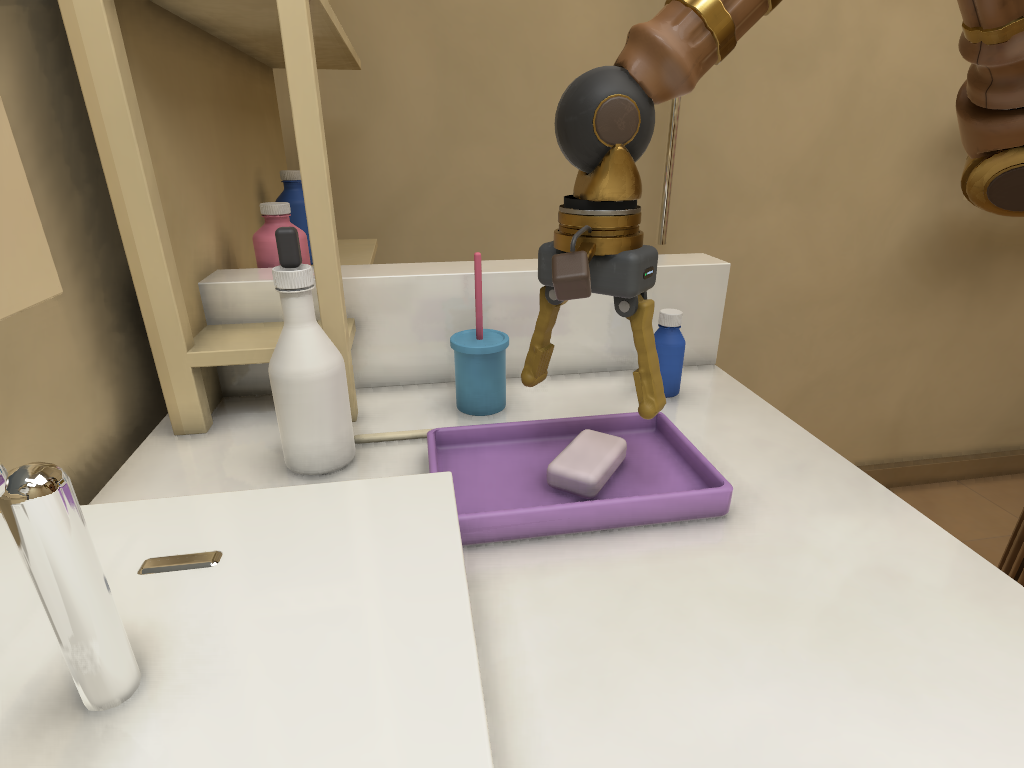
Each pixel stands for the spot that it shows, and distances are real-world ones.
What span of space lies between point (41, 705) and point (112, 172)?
475mm

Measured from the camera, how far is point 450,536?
1.093ft

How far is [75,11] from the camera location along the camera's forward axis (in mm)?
476

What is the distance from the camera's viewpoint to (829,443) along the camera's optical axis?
2.041 metres

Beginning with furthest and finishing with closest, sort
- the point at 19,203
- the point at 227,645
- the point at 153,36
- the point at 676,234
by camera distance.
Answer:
1. the point at 676,234
2. the point at 153,36
3. the point at 19,203
4. the point at 227,645

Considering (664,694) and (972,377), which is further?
(972,377)

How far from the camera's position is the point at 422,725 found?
22.5 centimetres

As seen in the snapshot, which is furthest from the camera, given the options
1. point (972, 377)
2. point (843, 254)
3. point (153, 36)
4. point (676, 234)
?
point (972, 377)

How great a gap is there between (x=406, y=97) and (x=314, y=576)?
1353mm

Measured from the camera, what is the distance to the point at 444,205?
1.493 meters

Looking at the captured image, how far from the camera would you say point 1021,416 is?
2153 mm

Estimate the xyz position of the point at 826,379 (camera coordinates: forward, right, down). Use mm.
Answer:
(1928, 1074, -15)

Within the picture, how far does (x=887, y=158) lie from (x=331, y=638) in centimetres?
198.8

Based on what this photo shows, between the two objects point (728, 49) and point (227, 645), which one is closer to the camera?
point (227, 645)

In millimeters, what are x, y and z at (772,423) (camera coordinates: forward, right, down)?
(662, 306, 46)

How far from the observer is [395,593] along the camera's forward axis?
291 millimetres

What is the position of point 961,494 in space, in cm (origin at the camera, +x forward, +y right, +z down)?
(209.4, 166.8, 41.0)

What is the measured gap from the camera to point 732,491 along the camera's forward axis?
48.8 centimetres

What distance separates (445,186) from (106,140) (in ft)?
3.358

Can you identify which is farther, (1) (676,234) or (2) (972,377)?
(2) (972,377)

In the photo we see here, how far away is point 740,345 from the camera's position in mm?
1817

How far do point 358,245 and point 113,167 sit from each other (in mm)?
701

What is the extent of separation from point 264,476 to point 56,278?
23.9 centimetres
